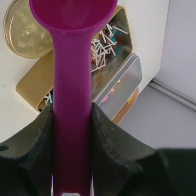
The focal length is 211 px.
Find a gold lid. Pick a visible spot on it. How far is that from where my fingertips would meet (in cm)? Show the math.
Where the fingertips would meet: pixel (72, 106), depth ≈ 14.9 cm
Gold lid: pixel (21, 30), depth ≈ 24.3 cm
Ahead = object depth − fingertip depth = 24.3 − 14.9 = 9.4 cm
Right of the fingertips ≈ -6.0 cm
Down from the fingertips ≈ -7.6 cm
Straight-line distance = √(ahead² + right² + down²) = √(9.4² + (-6.0)² + (-7.6)²) = 13.5 cm
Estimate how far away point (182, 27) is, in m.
0.541
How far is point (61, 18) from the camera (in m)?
0.124
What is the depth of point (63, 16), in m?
0.125
